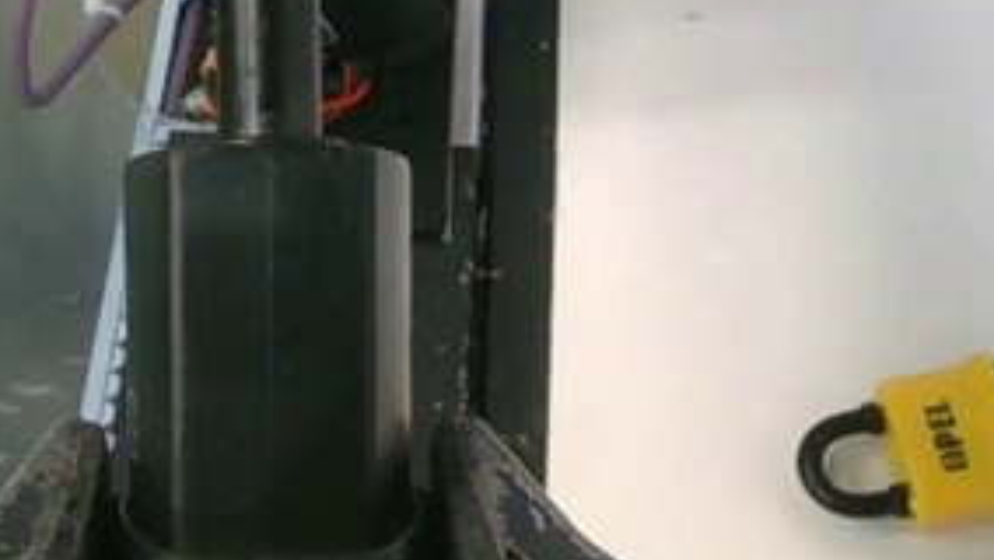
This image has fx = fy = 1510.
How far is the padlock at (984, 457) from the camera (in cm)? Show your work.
Actual size ≈ 4.9 cm
Endpoints: (981, 355), (986, 523)
Size in the image = √((986 − 981)² + (523 − 355)²) = 168 px
Distance from the camera = focal length × actual size / size in the image = 1510 × 4.9 / 168 = 44.0 cm
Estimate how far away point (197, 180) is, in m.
0.12
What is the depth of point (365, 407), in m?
0.11
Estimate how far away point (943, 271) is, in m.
0.50
